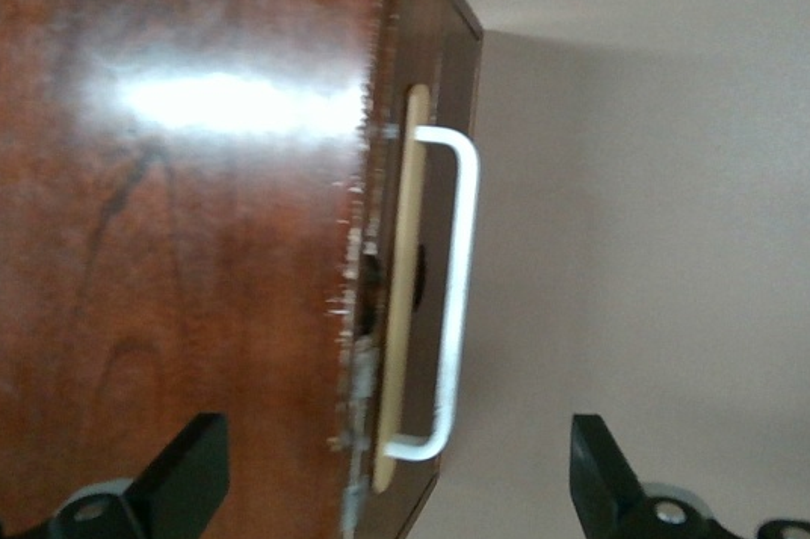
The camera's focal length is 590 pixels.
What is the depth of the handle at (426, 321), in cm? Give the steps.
Real span ≈ 16.0 cm
Edge pixels: (413, 461), (444, 129)
Span in pixels = √((444 - 413)² + (461 - 129)²) = 333 px
Distance = focal length × real span / span in pixels = 590 × 16.0 / 333 = 28.3 cm
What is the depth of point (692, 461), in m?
0.404
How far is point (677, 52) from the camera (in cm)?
39.9
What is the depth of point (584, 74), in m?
0.417
